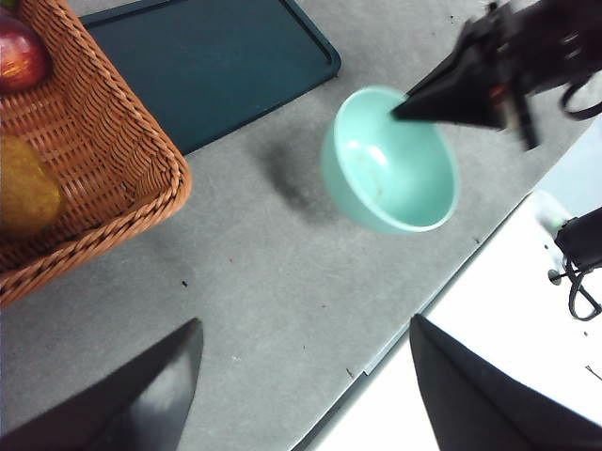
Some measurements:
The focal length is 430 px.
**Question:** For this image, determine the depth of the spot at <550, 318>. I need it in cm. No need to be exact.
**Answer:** 47

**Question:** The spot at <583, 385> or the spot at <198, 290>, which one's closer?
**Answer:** spot at <198, 290>

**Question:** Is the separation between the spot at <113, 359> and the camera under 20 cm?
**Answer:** No.

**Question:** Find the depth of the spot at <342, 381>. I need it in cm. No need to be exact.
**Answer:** 36

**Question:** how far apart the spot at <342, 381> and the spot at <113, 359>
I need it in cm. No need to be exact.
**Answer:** 18

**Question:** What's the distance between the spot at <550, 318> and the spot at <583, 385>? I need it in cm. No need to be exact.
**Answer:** 8

